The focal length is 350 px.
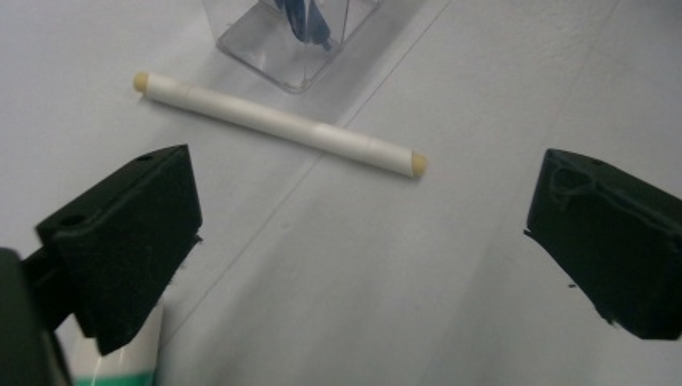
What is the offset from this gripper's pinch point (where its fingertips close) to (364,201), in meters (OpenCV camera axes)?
(0.006, 0.009, 0.059)

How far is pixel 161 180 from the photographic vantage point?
0.074 meters

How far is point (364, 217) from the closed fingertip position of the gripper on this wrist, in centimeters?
5.9

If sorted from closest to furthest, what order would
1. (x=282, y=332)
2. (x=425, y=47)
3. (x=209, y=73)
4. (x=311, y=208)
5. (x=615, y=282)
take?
(x=615, y=282), (x=282, y=332), (x=311, y=208), (x=209, y=73), (x=425, y=47)

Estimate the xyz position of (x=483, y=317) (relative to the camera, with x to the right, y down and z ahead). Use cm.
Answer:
(6.2, 5.5, 15.3)

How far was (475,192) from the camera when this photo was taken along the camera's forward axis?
17.5 cm

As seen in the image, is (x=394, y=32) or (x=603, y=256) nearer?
(x=603, y=256)

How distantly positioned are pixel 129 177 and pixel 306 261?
94 mm

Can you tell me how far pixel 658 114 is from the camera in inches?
8.14

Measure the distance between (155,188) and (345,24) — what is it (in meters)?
0.166

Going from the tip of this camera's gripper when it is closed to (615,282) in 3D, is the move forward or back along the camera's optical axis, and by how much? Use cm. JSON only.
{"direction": "back", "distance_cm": 4.0}

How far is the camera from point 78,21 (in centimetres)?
19.0

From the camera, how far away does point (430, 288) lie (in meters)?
0.155

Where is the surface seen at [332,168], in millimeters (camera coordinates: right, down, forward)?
(-4, -12, 172)

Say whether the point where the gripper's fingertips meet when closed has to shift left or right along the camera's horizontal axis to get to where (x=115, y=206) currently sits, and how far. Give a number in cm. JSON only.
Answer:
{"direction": "left", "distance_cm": 4.5}

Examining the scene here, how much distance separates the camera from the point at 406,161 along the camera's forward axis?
16.6cm

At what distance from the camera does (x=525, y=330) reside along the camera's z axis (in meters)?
0.152

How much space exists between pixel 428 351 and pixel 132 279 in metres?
0.120

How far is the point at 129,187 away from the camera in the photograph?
6.7cm

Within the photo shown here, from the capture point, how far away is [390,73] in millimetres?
197

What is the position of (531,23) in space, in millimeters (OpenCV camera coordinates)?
(124, -110, 225)

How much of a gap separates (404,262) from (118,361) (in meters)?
0.113

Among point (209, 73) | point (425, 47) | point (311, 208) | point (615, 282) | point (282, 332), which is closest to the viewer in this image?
point (615, 282)

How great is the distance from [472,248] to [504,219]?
0.94 inches

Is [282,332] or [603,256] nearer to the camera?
[603,256]

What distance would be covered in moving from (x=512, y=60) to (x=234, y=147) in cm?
17.2
